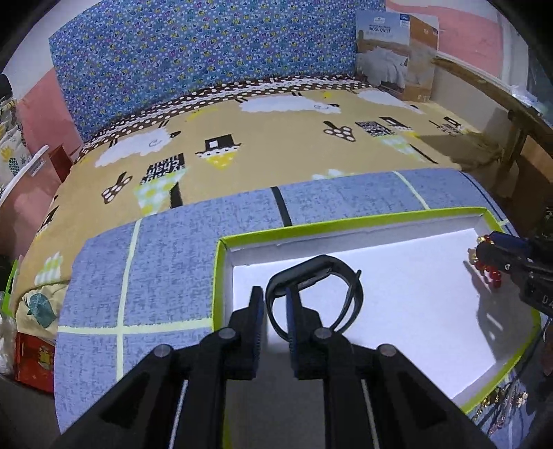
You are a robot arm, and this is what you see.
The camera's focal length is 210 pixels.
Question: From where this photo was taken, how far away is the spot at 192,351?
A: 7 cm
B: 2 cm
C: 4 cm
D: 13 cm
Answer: A: 7 cm

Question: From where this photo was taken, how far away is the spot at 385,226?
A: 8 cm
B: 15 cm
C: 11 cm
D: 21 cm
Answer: B: 15 cm

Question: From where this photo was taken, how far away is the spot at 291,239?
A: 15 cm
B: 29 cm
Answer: A: 15 cm

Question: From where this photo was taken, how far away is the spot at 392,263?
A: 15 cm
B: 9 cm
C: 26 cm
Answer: A: 15 cm

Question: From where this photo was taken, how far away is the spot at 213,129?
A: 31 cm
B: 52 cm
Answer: B: 52 cm

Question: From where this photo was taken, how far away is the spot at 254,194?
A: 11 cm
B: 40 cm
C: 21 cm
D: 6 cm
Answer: C: 21 cm

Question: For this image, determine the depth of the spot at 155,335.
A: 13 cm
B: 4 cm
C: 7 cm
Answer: A: 13 cm

